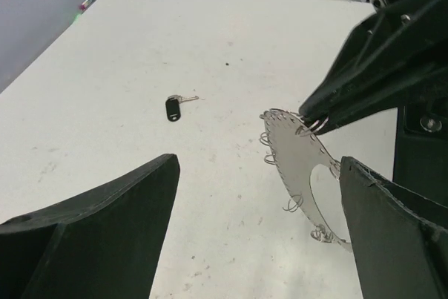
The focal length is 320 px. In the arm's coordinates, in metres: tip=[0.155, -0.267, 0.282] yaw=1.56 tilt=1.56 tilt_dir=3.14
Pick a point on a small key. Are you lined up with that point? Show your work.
Small key: pixel (173, 110)
Where the gripper would land if lowered straight down: (280, 289)
Gap right in the image ≈ -0.176 m
Gap up in the image ≈ 0.267 m
Image right, in the arm's axes = (cos(yaw), sin(yaw)) = (cos(1.56), sin(1.56)) = (0.011, 1.000)
Image up, in the arm's axes = (-sin(yaw), cos(yaw)) = (-1.000, 0.011)
Move = gap right × image right + gap up × image up = -0.176 × (0.011, 1.000) + 0.267 × (-1.000, 0.011) = (-0.269, -0.173) m
Target = tip + move = (0.155, -0.267) + (-0.269, -0.173) = (-0.114, -0.440) m
Length of the move = √((-0.269)² + (-0.173)²) = 0.320 m
Lined up (within 0.02 m)? 0.320 ≥ 0.02, so no
